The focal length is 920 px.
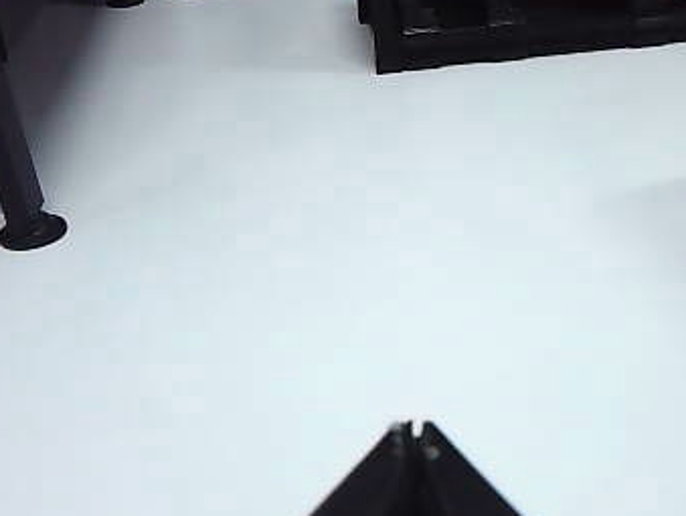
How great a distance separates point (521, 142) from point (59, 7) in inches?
16.88

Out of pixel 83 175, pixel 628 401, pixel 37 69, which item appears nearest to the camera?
pixel 628 401

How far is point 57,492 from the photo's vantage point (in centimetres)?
28.4

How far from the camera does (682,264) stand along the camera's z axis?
1.181ft

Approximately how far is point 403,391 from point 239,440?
0.056m

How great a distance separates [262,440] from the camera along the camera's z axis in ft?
0.966

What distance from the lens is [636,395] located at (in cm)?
29.5

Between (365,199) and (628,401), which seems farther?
(365,199)

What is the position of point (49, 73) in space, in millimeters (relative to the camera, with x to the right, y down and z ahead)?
(-186, -117, 606)

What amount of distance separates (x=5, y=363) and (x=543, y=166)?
0.839 ft

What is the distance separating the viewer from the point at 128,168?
478mm

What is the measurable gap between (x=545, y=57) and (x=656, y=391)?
32.2cm

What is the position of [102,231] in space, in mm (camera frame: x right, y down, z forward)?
(-107, -12, 422)

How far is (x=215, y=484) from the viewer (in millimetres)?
280

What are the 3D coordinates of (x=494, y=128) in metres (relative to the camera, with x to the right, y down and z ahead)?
(0.081, -0.069, 0.486)

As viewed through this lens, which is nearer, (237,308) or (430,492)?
(430,492)

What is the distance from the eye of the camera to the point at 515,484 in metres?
0.268

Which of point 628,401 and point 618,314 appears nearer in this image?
point 628,401

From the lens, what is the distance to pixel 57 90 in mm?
579

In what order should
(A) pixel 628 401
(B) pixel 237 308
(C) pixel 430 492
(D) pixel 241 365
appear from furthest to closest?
1. (B) pixel 237 308
2. (D) pixel 241 365
3. (A) pixel 628 401
4. (C) pixel 430 492

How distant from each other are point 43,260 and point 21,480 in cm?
13.6

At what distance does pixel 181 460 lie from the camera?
29.0 centimetres

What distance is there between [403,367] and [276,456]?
5.7 cm
